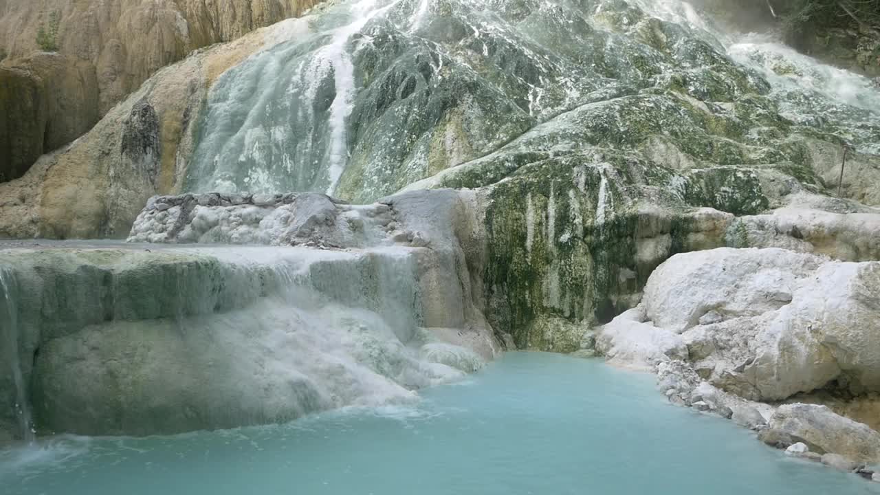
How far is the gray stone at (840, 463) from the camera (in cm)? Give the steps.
Edge pixels: (822, 455), (859, 467)
Physical size ~ 37.8 cm
Apparent size = sqrt((859 - 822)**2 + (467 - 455)**2) = 39 px
Focal length ~ 660 px
Distance = focal length * physical size / apparent size = 660 * 37.8 / 39 = 639.7 cm
